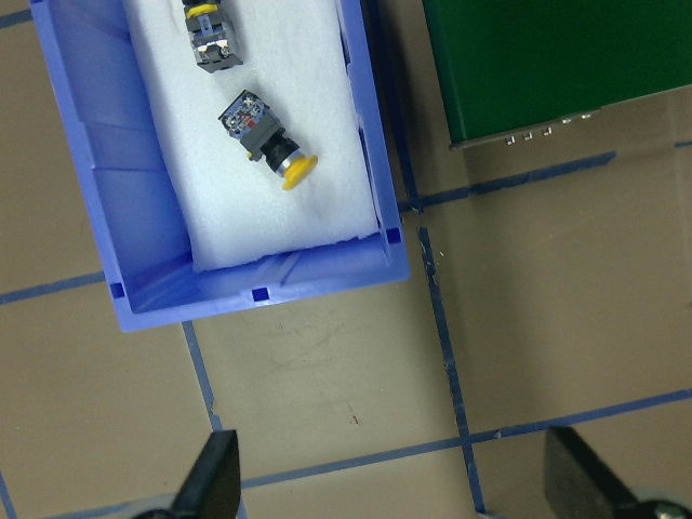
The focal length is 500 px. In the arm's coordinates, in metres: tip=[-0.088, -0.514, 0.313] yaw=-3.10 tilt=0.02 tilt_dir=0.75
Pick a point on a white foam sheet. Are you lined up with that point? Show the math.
White foam sheet: pixel (241, 216)
Spot straight below the gripper: (370, 279)
Offset right in the picture ≈ -0.112 m
Offset up in the picture ≈ 0.063 m
Picture right, in the arm's axes = (cos(yaw), sin(yaw)) = (cos(-3.10), sin(-3.10)) = (-0.999, -0.042)
Picture up, in the arm's axes = (-sin(yaw), cos(yaw)) = (0.042, -0.999)
Move = offset right × picture right + offset up × picture up = -0.112 × (-0.999, -0.042) + 0.063 × (0.042, -0.999) = (0.115, -0.058) m
Target = tip + move = (-0.088, -0.514) + (0.115, -0.058) = (0.027, -0.572) m
Distance to move = √(0.115² + (-0.058)²) = 0.129 m
Lined up (within 0.02 m)? 0.129 ≥ 0.02, so no
